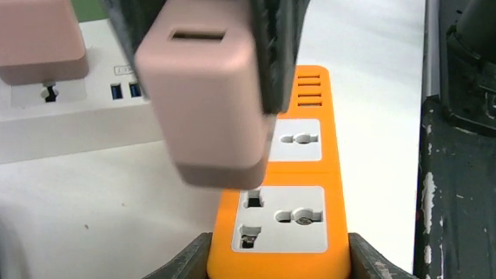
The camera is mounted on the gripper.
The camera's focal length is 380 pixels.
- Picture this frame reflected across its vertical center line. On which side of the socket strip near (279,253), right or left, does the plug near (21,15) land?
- right
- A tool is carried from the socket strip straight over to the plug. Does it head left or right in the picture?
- left
